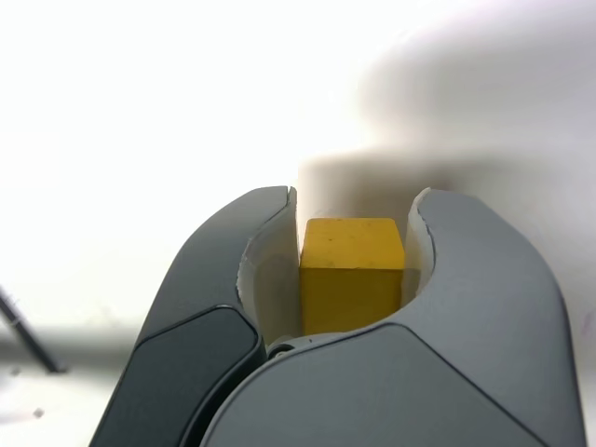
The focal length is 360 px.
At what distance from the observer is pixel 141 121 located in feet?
0.677

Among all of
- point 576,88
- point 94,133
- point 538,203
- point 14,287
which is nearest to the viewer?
point 576,88

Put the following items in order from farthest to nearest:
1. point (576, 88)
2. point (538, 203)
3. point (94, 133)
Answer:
point (94, 133) → point (538, 203) → point (576, 88)

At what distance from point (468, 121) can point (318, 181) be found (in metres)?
0.081

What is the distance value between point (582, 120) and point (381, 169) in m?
0.094

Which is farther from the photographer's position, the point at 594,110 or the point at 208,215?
the point at 208,215

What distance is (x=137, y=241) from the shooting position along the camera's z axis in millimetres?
250

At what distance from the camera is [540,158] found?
0.179 metres

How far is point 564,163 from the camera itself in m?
0.178

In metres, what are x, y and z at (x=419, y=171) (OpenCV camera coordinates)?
(0.066, -0.028, 0.193)

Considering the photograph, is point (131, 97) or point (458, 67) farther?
point (131, 97)

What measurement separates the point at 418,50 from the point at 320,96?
0.049m

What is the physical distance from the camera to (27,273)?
0.939 feet

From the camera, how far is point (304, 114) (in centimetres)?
18.8

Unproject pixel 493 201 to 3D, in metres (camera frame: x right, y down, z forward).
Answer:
(0.106, -0.012, 0.193)

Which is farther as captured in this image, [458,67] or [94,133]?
[94,133]

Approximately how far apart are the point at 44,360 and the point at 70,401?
0.199 feet

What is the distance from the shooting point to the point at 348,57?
172mm

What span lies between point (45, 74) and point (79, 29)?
0.121 ft

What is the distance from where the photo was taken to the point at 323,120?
0.618 feet

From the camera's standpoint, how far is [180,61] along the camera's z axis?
0.187 meters

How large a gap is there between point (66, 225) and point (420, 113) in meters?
0.242

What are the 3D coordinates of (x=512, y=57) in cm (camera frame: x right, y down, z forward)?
(9.7, -7.4, 16.0)
